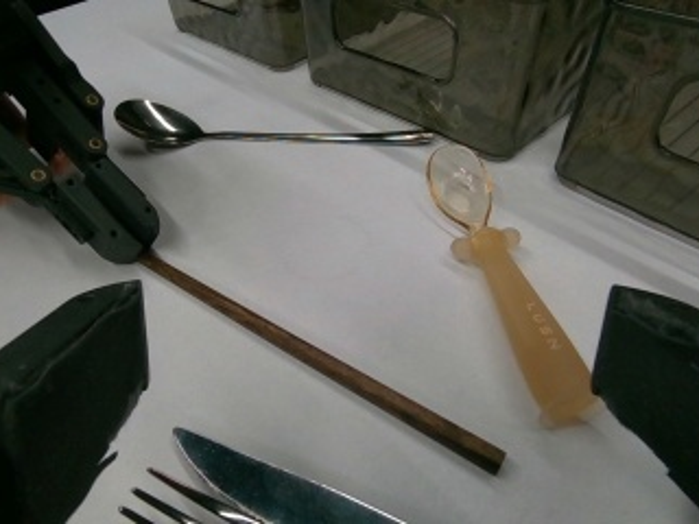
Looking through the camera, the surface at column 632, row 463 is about 14.0 cm away.
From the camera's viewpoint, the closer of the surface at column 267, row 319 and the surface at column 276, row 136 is the surface at column 267, row 319.
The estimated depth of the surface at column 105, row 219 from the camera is 19.1 cm.
